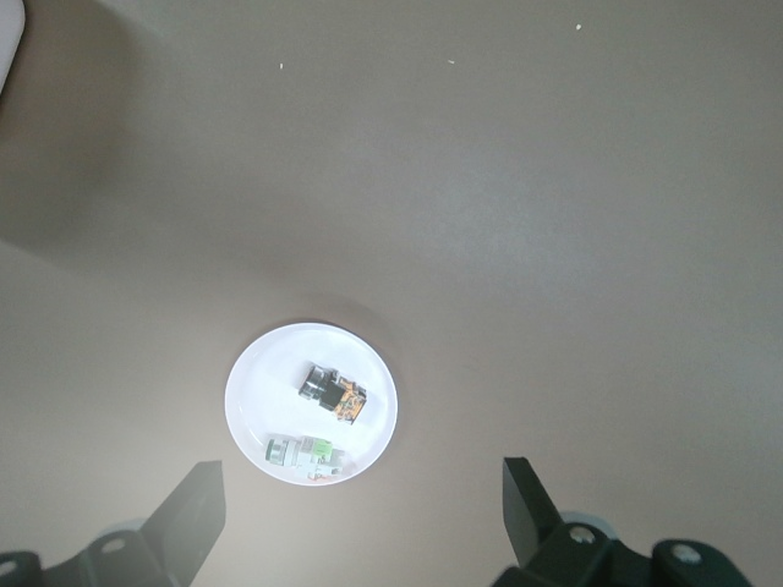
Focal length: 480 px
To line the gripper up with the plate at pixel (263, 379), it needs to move 0.126 m left.
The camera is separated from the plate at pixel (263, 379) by 0.506 m.
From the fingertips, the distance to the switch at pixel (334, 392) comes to 0.328 m.
